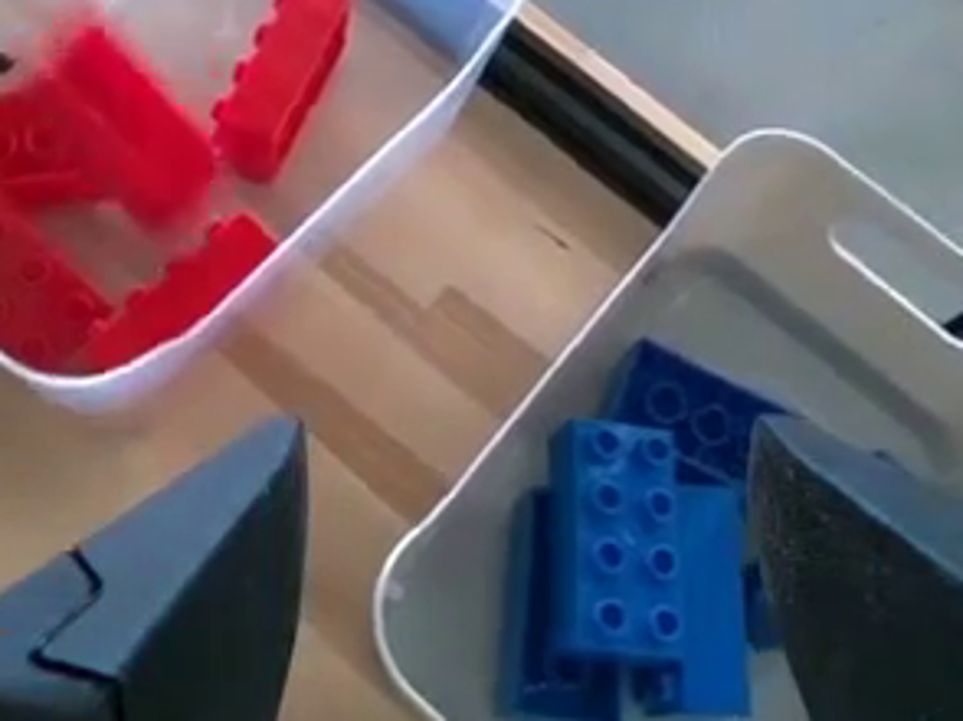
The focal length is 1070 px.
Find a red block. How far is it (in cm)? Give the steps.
Pixel: (283, 73)
Opposite edges: (246, 58), (317, 97)
Size in pixels = sqrt((317 - 246)**2 + (97 - 58)**2) = 81 px
Real size ~ 2.6 cm
Depth = focal length * real size / size in pixels = 1070 * 2.6 / 81 = 34.3 cm
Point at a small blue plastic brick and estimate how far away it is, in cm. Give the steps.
Pixel: (610, 460)
Opposite edges: (617, 427), (617, 660)
Size in pixels = 660 - 427 = 233 px
Real size ~ 6.3 cm
Depth = focal length * real size / size in pixels = 1070 * 6.3 / 233 = 28.9 cm
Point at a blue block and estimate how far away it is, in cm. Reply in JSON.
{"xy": [561, 689], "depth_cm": 29.7}
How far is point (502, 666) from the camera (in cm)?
31.5
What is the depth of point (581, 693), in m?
0.299
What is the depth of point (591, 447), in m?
0.300
